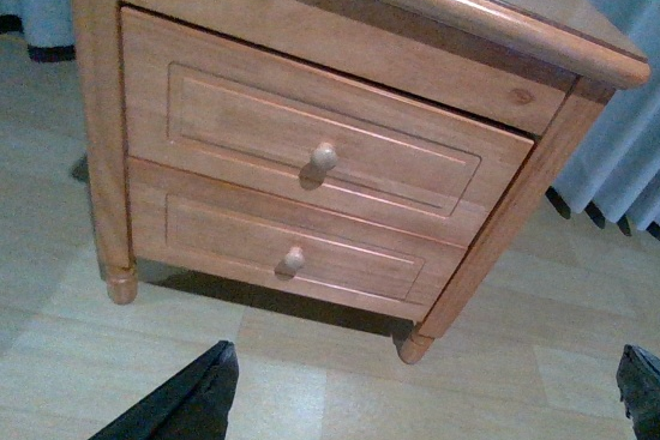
tcp to the drawer near (233,112) along the approach axis, how far
A rough figure will do. -> Around 36cm.
